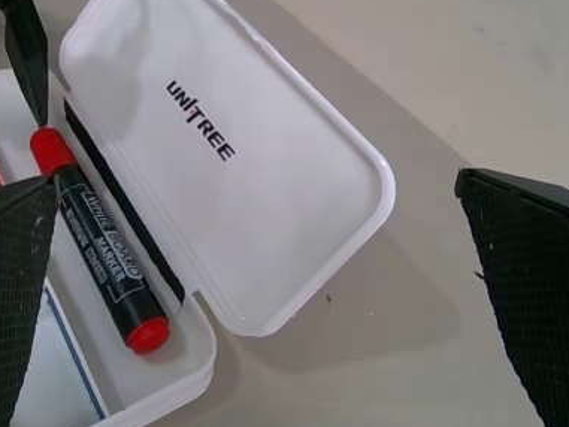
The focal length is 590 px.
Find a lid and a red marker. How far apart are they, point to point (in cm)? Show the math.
Lid: pixel (256, 185), depth ≈ 24.2 cm
Red marker: pixel (139, 318), depth ≈ 22.6 cm
Offset across the image ≈ 6.8 cm
Depth offset = 24.2 - 22.6 = 1.6 cm
Straight-line distance = √(offset across the image² + depth offset²) = √(6.8² + 1.6²) = 7.0 cm
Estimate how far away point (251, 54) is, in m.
0.258
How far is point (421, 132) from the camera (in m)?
0.365
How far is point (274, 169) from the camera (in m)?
0.238
